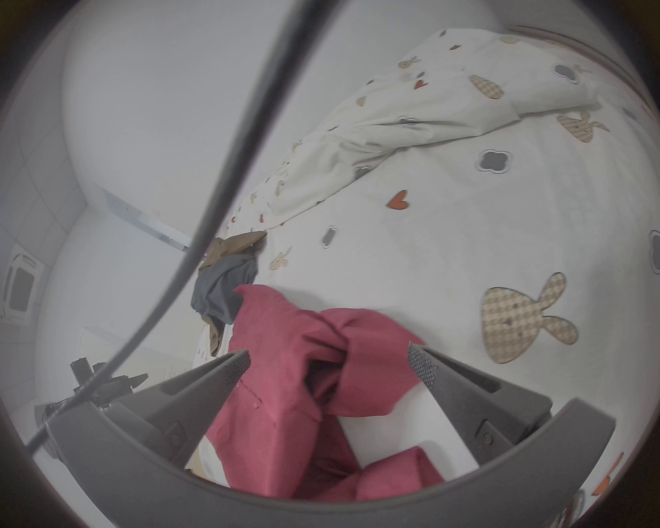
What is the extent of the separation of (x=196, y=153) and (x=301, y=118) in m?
0.779

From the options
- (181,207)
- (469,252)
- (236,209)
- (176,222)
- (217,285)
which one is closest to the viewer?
(469,252)

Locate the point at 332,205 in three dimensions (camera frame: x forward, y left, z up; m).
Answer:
(0.379, -0.008, 0.129)

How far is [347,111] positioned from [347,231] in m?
0.467

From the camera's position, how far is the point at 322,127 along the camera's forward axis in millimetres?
601

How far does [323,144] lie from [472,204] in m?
0.322

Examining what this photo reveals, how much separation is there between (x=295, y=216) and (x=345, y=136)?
0.907 ft

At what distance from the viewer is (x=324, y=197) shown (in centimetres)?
42.1

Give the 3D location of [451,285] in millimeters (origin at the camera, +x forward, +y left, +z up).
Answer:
(146, -114, -19)

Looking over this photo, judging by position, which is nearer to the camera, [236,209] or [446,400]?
[446,400]

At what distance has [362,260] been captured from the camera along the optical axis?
245 mm

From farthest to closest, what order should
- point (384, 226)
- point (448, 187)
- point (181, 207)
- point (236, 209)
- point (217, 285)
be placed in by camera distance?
point (181, 207), point (236, 209), point (217, 285), point (384, 226), point (448, 187)

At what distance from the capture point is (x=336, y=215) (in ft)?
1.147

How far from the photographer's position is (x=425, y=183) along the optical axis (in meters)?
0.216

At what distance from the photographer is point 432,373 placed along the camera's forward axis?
2.65 inches

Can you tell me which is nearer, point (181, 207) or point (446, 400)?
point (446, 400)

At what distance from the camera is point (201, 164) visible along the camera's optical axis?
0.954 meters

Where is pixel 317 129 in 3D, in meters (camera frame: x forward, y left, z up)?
(0.651, 0.051, 0.575)

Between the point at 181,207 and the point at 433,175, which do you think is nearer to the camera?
the point at 433,175

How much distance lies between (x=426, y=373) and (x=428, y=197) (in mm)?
209

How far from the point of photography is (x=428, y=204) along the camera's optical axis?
0.200 m

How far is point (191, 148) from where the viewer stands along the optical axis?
84.8 cm

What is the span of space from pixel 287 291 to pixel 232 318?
295mm
